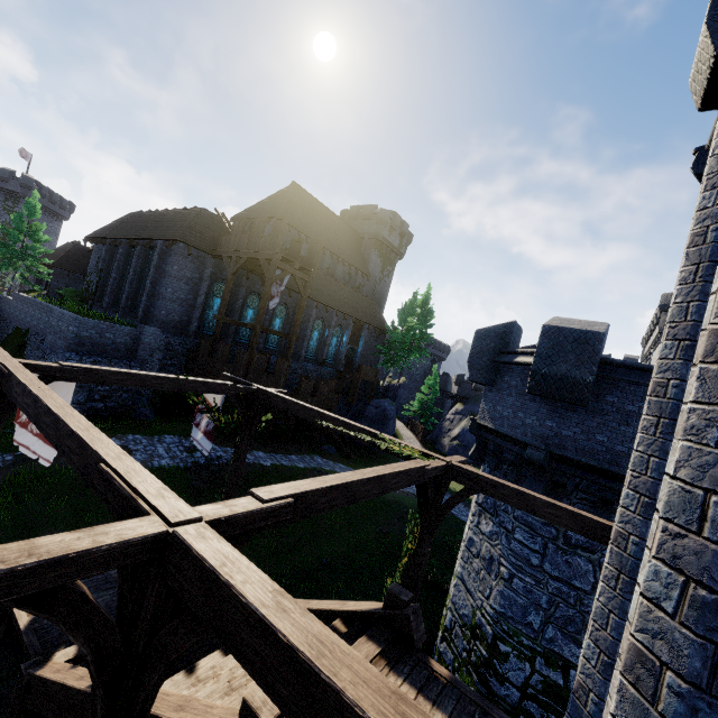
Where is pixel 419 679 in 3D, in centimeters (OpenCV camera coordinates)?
(87, 465, 521)

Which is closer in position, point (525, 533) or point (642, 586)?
point (642, 586)

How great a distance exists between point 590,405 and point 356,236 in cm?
4045

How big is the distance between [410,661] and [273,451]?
1759 centimetres

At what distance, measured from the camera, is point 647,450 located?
14.6 feet

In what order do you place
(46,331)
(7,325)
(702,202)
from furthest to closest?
(7,325) > (46,331) > (702,202)

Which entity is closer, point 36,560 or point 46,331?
point 36,560

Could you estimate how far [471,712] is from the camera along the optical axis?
4.89 metres

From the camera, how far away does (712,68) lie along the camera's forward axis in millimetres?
6117

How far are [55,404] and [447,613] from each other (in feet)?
42.0

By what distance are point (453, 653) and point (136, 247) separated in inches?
1148

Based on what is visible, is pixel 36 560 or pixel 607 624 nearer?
pixel 36 560

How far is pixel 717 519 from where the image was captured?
6.28 feet

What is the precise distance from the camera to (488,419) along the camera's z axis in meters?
11.7

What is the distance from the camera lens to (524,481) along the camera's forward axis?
1004 cm

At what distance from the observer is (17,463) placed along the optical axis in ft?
46.5

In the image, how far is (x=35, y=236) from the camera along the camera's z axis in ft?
102

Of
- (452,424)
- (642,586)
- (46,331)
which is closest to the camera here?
(642,586)

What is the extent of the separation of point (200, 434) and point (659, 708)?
409 inches

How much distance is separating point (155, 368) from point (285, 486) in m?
21.7

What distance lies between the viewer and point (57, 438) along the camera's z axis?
407 cm

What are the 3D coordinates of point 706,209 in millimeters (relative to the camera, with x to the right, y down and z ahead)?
(4360, -1881, 4508)

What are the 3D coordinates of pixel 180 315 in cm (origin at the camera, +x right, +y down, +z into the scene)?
(-1197, -289, 2402)
